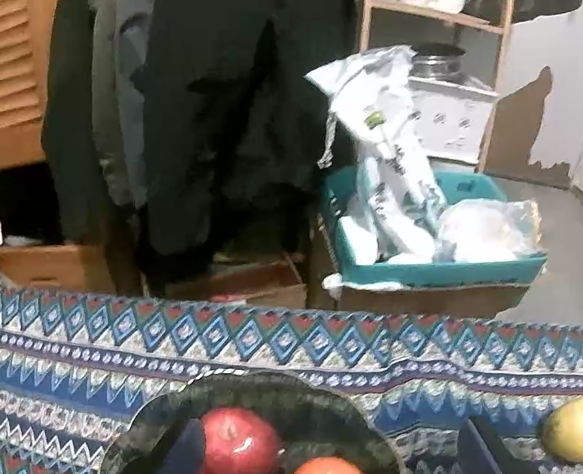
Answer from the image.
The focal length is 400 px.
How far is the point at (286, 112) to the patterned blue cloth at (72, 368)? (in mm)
approximately 454 millimeters
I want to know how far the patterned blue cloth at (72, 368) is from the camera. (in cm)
approximately 37.1 centimeters
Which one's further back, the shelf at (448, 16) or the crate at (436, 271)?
the shelf
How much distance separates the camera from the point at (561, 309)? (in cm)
approximately 97.7 centimeters
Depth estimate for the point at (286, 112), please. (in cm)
approximately 59.1 centimeters
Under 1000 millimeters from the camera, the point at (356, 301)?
yes
